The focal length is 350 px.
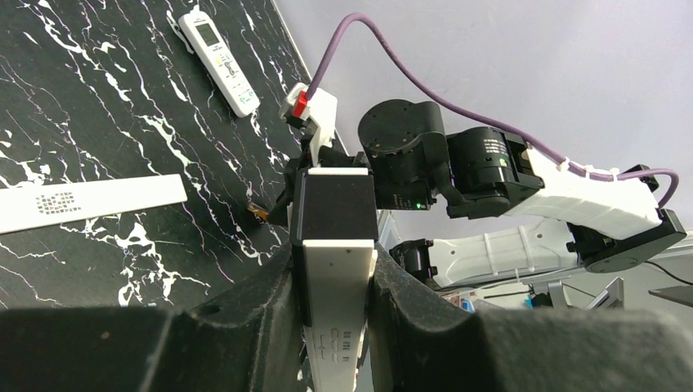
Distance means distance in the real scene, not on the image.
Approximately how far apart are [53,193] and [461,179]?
0.332 metres

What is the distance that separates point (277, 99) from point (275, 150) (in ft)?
0.328

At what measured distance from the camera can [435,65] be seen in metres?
0.686

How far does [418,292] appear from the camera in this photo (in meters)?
0.086

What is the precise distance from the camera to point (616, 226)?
39.9 cm

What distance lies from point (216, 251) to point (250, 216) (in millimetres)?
74

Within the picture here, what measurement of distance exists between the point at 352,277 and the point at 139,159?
0.983 ft

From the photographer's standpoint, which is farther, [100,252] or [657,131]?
[657,131]

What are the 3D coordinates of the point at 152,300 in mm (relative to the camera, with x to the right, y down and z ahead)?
(-160, 86, 299)

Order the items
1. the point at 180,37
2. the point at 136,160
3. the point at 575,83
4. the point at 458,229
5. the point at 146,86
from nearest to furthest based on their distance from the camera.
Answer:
the point at 136,160 → the point at 146,86 → the point at 180,37 → the point at 575,83 → the point at 458,229

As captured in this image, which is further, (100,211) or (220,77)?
(220,77)

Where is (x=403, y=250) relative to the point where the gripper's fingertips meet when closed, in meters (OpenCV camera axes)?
(0.105, 0.065, 0.428)

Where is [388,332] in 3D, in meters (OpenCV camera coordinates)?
(0.010, 0.026, 0.070)

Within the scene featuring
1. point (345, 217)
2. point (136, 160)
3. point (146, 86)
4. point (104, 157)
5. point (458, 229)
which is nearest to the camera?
point (345, 217)

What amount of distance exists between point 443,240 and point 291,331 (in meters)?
0.498

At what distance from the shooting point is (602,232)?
418 mm

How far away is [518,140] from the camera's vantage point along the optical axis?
348 millimetres

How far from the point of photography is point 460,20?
2.094 ft

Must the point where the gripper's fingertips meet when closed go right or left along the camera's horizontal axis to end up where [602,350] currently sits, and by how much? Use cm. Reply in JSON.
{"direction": "right", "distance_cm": 2.6}

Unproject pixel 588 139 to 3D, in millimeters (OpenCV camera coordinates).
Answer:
(482, -117, 677)

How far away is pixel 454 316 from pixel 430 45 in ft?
2.289

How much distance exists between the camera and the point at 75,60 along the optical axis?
0.297m

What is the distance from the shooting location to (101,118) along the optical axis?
30.3cm

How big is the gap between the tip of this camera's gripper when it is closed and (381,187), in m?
0.205

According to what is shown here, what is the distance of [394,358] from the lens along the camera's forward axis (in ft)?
0.209

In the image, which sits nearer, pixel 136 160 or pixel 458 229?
pixel 136 160

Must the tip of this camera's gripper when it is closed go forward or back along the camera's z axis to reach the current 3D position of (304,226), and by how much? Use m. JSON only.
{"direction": "back", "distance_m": 0.055}
